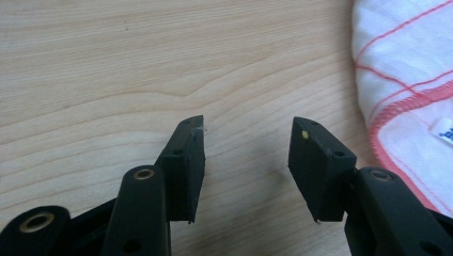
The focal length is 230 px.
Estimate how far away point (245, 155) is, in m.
0.12
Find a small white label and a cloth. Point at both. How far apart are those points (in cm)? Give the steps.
Small white label: at (442, 128), depth ~ 11.8 cm
Cloth: at (403, 28), depth ~ 12.9 cm
Difference in the image plane ~ 5.8 cm
Depth difference = 12.9 - 11.8 = 1.1 cm
Distance = sqrt(difference in the image plane**2 + depth difference**2) = sqrt(5.8**2 + 1.1**2) = 5.9 cm
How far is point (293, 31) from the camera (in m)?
0.16
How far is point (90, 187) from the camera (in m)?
0.11
